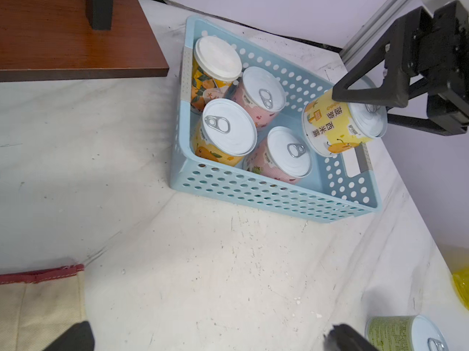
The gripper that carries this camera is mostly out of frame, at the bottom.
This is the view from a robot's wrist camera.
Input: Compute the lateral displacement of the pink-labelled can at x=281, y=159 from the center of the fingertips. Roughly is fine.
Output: Right by 9 cm
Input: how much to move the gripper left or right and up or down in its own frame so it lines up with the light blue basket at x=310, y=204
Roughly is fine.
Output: Right by 13 cm, down by 6 cm
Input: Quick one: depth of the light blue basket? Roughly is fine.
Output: 33 cm
